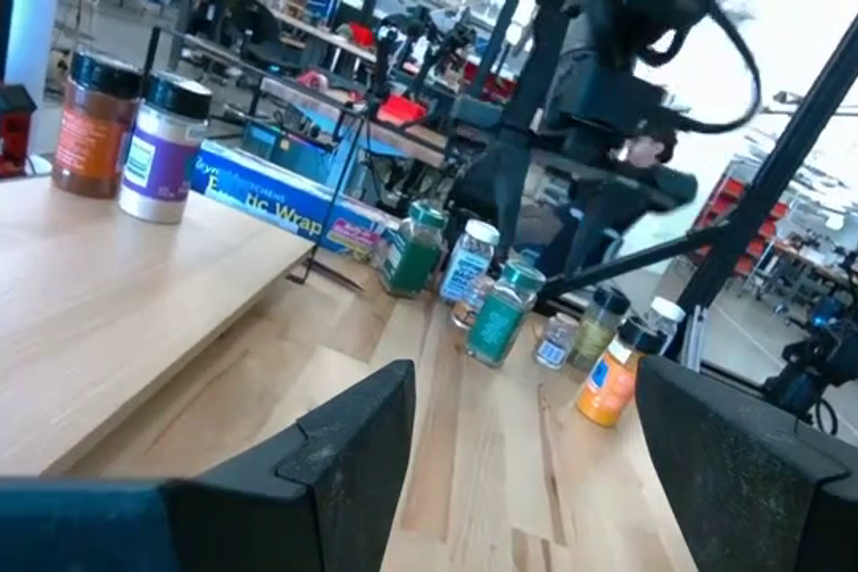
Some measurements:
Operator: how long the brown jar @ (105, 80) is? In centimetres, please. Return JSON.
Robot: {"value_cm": 10.7}
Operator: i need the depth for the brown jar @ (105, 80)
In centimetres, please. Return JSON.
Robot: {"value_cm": 37.2}
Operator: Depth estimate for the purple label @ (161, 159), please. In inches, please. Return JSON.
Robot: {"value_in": 15.4}
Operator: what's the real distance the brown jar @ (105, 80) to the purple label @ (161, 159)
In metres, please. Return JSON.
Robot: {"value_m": 0.064}
